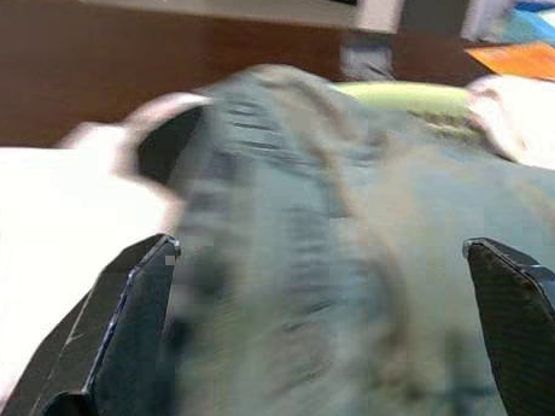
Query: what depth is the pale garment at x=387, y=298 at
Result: Estimated at 144 mm.
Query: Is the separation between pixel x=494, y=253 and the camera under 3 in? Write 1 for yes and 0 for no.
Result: 0
